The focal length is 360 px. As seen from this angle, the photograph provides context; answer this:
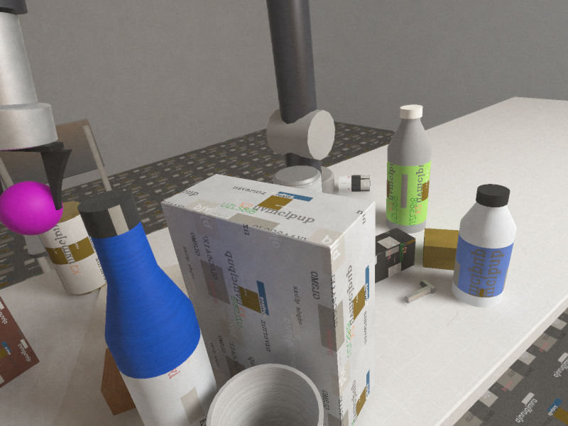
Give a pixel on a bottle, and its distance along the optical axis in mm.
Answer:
(148, 319), 226 mm

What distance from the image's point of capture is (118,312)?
224 mm

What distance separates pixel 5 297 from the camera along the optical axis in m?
0.541

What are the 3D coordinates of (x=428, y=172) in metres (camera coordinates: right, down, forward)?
(0.214, -0.059, 0.534)

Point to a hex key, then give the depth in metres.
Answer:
(420, 292), 0.438 metres

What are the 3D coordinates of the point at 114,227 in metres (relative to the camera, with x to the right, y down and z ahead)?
(-0.095, 0.008, 0.204)

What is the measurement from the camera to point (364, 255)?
10.03 inches

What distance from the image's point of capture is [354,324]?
0.264m

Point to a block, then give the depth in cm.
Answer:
(439, 248), 47.2 cm

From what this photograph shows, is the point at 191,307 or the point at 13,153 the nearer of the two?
the point at 191,307

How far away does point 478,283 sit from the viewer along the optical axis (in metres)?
0.404

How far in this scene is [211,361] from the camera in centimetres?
37.5

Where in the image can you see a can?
(73, 253)

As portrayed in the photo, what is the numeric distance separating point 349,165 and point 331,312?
67.1cm

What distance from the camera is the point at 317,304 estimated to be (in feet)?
0.772

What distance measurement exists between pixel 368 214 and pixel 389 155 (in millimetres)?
320

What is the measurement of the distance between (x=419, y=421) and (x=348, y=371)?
0.097 meters

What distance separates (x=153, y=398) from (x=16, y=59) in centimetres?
30.9

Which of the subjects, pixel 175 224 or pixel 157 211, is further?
pixel 157 211

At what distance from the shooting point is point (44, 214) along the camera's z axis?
0.364m

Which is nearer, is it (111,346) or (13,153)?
(111,346)
